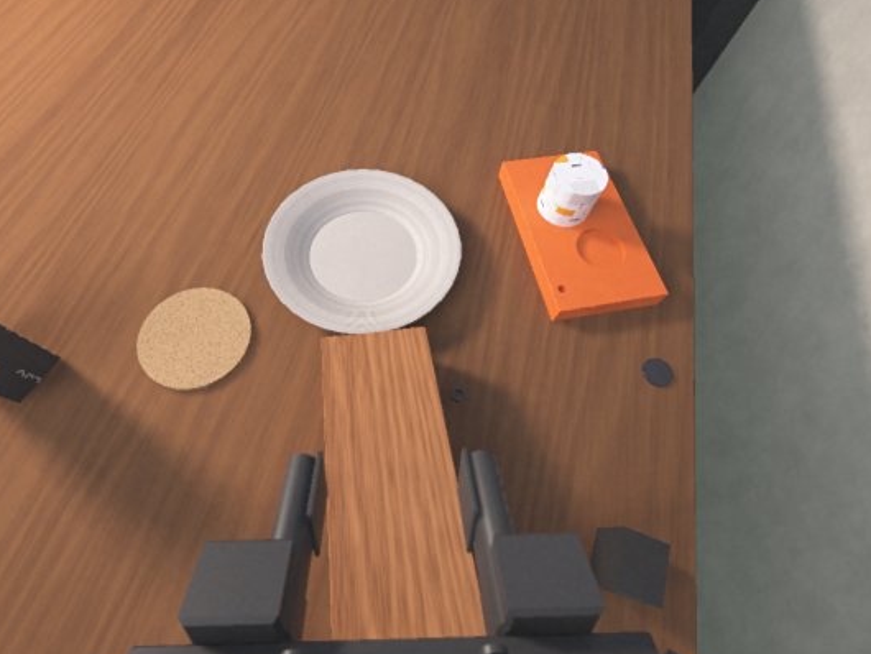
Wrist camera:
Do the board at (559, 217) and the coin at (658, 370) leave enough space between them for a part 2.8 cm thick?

yep

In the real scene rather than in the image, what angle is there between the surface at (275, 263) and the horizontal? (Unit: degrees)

22 deg

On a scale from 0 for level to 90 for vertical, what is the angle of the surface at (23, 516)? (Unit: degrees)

0 deg

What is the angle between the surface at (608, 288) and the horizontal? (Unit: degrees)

0 deg

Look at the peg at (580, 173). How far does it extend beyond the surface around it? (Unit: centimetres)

4.0 cm

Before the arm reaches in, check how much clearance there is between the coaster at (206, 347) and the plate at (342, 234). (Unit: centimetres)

3.0 cm

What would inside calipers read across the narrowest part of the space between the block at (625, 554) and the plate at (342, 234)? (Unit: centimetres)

18.9 cm

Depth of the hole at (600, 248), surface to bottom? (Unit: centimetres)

0.4 cm

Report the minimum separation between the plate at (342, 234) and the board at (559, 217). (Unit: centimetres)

6.1 cm

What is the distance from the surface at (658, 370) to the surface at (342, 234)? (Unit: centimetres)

28.2 cm

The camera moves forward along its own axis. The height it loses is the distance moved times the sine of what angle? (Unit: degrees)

64 deg

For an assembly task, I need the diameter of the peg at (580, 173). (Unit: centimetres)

4.4 cm

